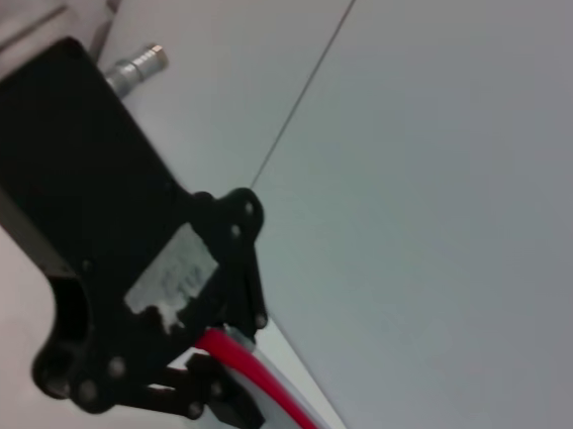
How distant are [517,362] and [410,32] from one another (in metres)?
0.26

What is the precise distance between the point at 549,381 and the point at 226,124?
1.331 ft

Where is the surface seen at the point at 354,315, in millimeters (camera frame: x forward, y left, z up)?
(526, -58, -87)

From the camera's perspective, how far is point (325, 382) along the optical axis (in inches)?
21.85

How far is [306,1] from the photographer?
57.5 centimetres

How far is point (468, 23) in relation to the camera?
450 millimetres

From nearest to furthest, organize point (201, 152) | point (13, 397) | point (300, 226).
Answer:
point (13, 397) < point (300, 226) < point (201, 152)

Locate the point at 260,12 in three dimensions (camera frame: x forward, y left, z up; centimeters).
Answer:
(62.3, 2.6, 20.4)

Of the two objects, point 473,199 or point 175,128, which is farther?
point 175,128

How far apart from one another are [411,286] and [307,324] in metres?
0.13

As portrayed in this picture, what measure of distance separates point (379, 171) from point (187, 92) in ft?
1.00

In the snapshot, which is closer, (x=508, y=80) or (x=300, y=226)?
(x=508, y=80)

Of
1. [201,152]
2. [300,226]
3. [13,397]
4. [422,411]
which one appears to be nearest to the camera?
[13,397]

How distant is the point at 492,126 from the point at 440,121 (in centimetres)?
4.3

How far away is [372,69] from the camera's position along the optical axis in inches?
20.17

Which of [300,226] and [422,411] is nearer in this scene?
[422,411]

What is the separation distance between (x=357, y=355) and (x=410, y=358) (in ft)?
0.19

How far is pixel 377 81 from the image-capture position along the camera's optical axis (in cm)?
50.8

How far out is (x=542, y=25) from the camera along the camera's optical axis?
0.41 m

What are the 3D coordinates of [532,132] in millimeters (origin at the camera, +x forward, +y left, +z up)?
(410, -162, 54)

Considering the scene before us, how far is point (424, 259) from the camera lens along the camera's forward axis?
0.47 meters

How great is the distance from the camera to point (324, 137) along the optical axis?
55.0 centimetres

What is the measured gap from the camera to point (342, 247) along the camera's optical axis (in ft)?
1.76
